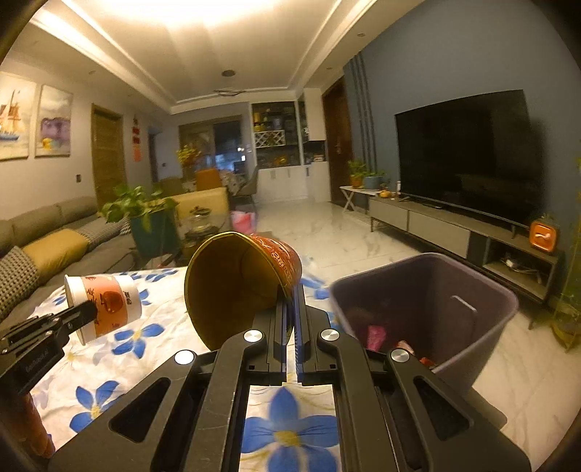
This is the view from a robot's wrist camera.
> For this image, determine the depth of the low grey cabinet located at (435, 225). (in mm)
Its depth is about 1379mm.
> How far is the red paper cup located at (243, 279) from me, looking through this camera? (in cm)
Close to 14.2cm.
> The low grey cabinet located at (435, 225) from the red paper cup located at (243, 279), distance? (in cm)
Approximately 165.1cm.
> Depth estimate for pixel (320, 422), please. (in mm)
I'd estimate 149mm.
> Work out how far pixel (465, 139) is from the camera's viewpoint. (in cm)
That's 112.3cm.
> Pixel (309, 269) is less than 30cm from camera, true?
no
